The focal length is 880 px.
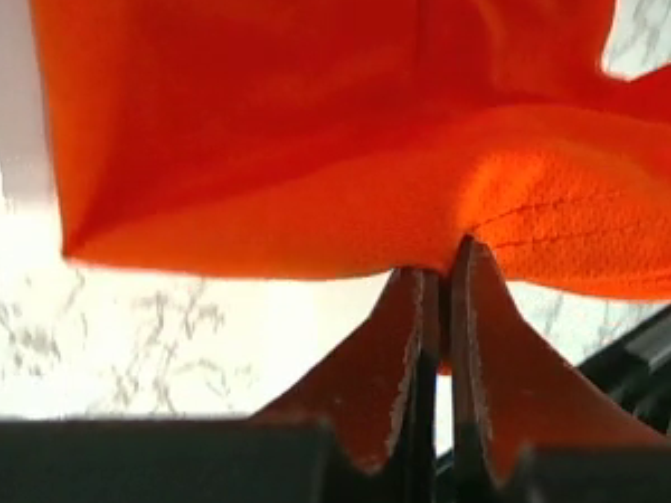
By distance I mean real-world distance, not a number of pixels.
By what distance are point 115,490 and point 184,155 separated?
203 millimetres

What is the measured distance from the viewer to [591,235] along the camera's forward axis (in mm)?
170

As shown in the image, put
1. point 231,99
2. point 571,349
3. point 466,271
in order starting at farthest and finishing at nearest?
point 571,349 > point 231,99 > point 466,271

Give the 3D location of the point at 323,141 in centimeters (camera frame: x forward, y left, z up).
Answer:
(24.2, 0.3, 3.0)

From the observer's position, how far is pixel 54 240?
23.5 centimetres

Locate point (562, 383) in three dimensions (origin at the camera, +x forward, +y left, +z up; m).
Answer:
(0.086, -0.022, -0.013)

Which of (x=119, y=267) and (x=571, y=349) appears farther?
(x=571, y=349)

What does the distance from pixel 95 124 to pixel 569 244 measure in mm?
117

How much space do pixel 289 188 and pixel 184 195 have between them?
3.3 cm

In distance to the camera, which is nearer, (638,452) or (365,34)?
(638,452)

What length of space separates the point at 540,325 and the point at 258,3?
0.243 metres

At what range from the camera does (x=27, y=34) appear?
0.676ft

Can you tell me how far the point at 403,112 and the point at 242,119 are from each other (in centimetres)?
4.7

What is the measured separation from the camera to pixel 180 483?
0.034 m

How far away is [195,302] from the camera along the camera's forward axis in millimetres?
275

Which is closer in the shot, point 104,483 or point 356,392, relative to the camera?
point 104,483

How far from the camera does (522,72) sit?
0.892 feet

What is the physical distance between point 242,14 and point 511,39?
0.089 m

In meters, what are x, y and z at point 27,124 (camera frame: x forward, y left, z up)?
(0.216, 0.072, 0.031)

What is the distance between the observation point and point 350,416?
0.257 ft

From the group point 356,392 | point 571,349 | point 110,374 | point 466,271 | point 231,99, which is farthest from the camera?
point 571,349

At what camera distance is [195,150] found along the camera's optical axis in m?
0.233

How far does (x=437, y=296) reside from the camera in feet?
0.384
